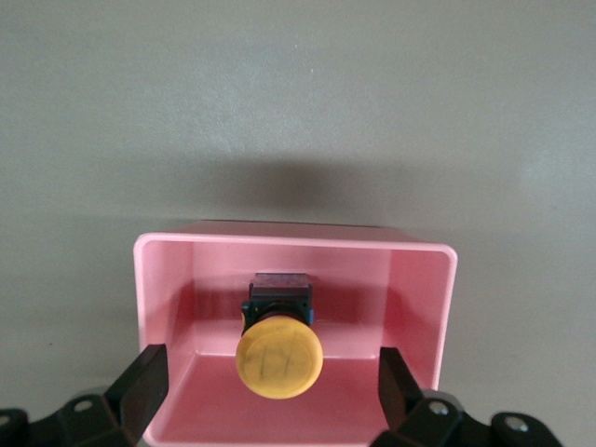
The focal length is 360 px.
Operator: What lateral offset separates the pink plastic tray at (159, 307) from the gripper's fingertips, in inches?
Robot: left 2.2 in
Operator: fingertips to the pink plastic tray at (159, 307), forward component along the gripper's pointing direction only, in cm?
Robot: approx. 1.2 cm
